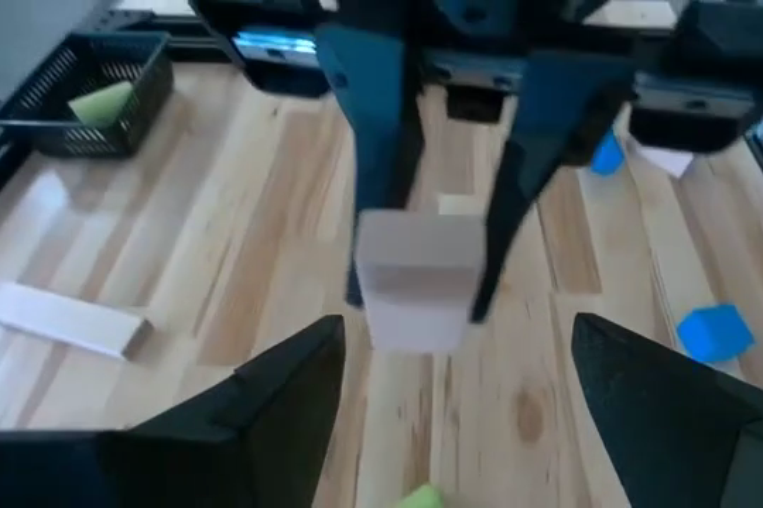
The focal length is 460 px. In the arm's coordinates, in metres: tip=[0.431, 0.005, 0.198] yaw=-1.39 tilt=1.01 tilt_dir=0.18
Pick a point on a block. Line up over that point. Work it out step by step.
Block: at (418, 280)
Spot straight below the gripper: (443, 502)
Gap right in the picture ≈ -0.011 m
Gap up in the picture ≈ 0.015 m
Picture right, in the arm's axes = (cos(yaw), sin(yaw)) = (cos(-1.39), sin(-1.39)) = (0.180, -0.984)
Picture up, in the arm's axes = (-sin(yaw), cos(yaw)) = (0.984, 0.180)
Move = gap right · picture right + gap up · picture up = -0.011 · (0.180, -0.984) + 0.015 · (0.984, 0.180) = (0.013, 0.014) m
Target = tip + move = (0.431, 0.005) + (0.013, 0.014) = (0.444, 0.019) m
Distance to move = √(0.013² + 0.014²) = 0.019 m
Already lined up (within 0.02 m)? 0.019 < 0.02, so yes
